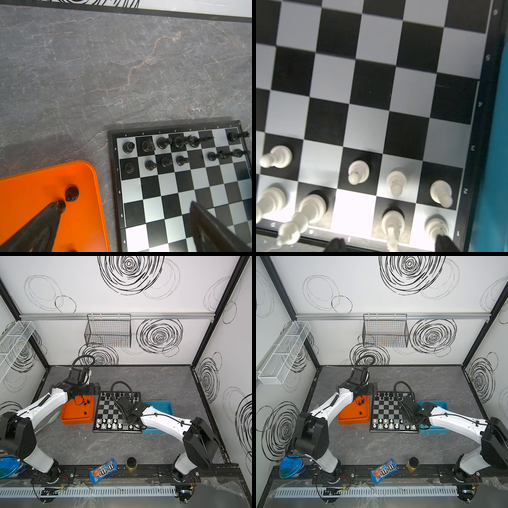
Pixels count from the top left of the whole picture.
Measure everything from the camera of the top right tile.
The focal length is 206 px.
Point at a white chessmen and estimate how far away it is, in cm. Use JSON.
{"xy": [276, 157], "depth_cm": 15.3}
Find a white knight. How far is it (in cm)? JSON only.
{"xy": [392, 223], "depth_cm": 14.9}
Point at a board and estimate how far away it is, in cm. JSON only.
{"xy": [325, 57], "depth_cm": 15.9}
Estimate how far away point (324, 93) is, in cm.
16.0
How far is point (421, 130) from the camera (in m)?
0.159
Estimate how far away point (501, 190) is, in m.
0.133
